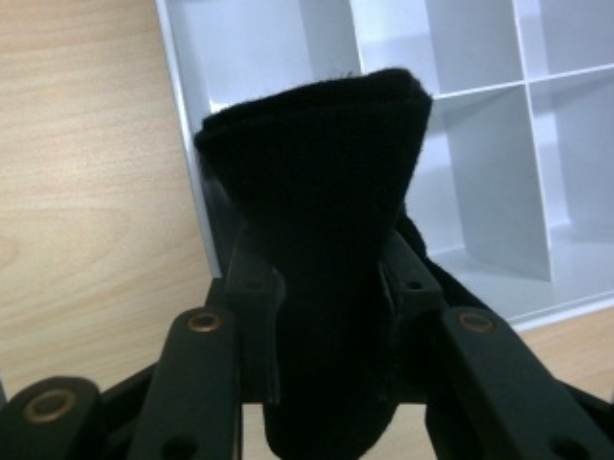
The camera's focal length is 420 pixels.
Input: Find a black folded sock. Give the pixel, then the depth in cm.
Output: x=319, y=221, 8.0cm
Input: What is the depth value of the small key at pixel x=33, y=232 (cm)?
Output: not in this picture
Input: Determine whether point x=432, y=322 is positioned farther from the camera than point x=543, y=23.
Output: no
